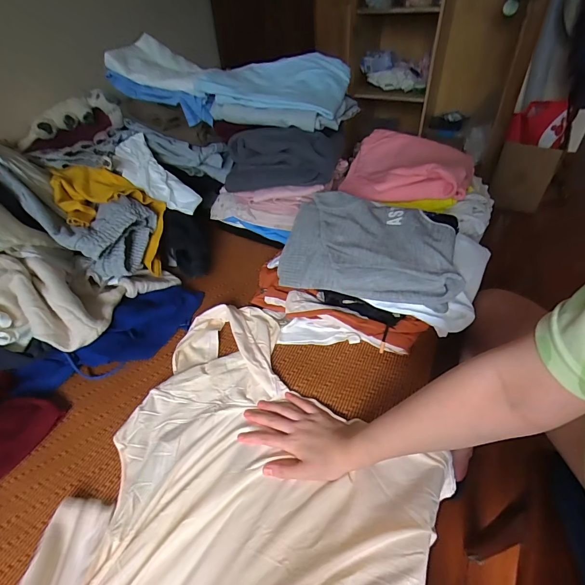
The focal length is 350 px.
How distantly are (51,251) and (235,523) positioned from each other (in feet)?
1.879

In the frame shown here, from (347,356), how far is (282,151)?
0.441 m

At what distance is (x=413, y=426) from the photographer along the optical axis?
14.78 inches

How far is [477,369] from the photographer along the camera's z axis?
0.320 metres

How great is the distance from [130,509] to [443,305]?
1.632 feet

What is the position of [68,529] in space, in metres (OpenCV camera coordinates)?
(-0.274, 0.290, 0.433)

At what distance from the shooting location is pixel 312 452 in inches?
19.17

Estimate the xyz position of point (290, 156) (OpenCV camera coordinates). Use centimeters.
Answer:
(-0.4, -28.6, 74.4)

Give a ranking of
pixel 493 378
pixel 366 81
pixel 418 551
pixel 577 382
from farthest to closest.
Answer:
pixel 366 81 > pixel 418 551 > pixel 493 378 > pixel 577 382

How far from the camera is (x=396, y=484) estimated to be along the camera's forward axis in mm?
469

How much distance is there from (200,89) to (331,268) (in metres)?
0.515

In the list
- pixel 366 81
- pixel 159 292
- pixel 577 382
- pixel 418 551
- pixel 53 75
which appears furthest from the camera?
pixel 366 81

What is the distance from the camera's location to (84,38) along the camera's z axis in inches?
47.04

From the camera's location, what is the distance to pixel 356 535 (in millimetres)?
418

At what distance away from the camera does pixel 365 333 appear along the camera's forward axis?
0.625m

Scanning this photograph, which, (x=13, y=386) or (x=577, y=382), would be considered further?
(x=13, y=386)

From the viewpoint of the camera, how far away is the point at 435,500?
447mm

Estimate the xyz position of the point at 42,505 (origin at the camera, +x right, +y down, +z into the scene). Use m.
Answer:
(-0.334, 0.284, 0.473)

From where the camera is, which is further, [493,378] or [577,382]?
[493,378]

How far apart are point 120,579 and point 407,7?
225.6 centimetres

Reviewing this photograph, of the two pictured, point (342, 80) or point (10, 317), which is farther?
point (342, 80)

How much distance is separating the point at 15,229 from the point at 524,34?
1936mm

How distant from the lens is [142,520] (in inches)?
17.58
